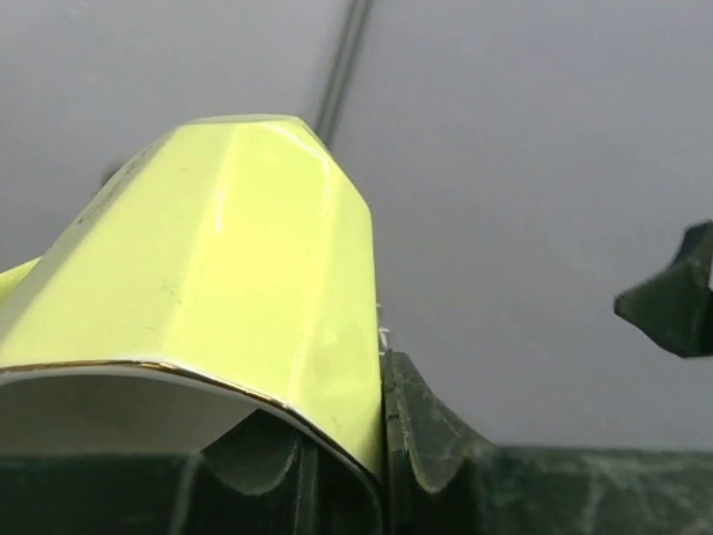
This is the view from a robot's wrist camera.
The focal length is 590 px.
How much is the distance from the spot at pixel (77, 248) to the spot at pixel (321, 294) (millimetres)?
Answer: approx. 42 mm
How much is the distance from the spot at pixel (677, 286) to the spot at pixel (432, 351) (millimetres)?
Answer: approx. 660 mm
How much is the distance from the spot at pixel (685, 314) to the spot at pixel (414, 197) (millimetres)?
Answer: approx. 640 mm
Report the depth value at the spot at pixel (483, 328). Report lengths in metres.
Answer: approx. 0.958 m
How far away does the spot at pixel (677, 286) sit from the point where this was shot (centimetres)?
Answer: approx. 39.5 cm
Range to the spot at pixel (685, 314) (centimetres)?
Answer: approx. 39.0 cm
